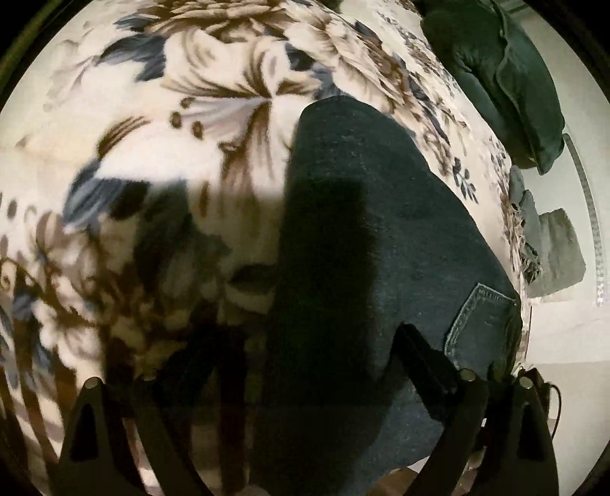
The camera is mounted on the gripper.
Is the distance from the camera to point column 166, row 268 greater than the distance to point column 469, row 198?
No.
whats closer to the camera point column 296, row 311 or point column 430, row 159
Point column 296, row 311.
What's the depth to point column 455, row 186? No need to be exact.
Approximately 21 centimetres.
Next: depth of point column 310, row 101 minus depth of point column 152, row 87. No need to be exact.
Approximately 5 centimetres.
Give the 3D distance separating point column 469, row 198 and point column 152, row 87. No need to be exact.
Approximately 31 centimetres.
